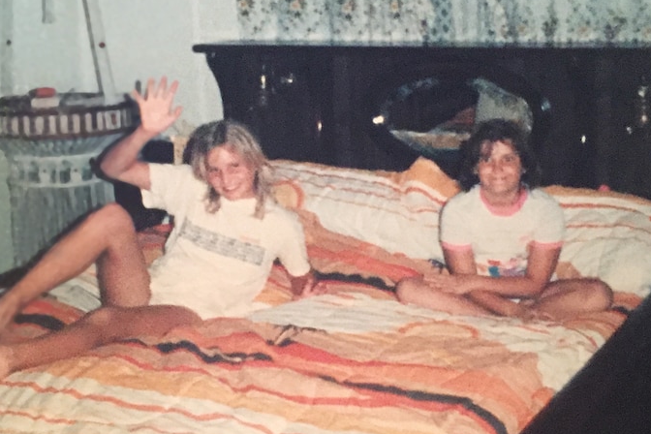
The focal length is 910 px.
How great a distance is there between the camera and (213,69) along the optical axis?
10.9 ft

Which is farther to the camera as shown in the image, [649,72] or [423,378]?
[649,72]

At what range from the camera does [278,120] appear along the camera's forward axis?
3263 mm

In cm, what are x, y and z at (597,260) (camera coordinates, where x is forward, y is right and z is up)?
(249, 74, -12)

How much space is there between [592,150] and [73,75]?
228cm

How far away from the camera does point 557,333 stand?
2.09 meters

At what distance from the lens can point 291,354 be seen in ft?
6.58

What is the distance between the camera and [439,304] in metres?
2.34

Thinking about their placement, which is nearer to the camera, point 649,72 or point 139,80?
point 649,72

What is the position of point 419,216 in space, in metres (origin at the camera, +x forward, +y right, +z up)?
(2.77, 0.29, 0.00)

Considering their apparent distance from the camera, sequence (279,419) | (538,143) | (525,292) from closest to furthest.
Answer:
(279,419), (525,292), (538,143)

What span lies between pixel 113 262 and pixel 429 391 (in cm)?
90

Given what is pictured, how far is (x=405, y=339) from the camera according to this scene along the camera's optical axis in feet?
6.90

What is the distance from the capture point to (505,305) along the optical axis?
2308mm

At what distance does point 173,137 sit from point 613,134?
1585 millimetres

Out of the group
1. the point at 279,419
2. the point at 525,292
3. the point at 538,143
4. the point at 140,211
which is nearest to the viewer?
the point at 279,419

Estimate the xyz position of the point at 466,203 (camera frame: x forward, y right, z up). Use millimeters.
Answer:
(2505, 388, 36)

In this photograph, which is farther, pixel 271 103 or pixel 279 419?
pixel 271 103

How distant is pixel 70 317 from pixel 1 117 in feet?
4.37

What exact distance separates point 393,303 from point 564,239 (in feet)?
1.72

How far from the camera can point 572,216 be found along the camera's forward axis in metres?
2.64

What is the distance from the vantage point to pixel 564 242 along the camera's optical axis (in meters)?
2.58

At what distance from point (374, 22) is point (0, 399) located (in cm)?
188
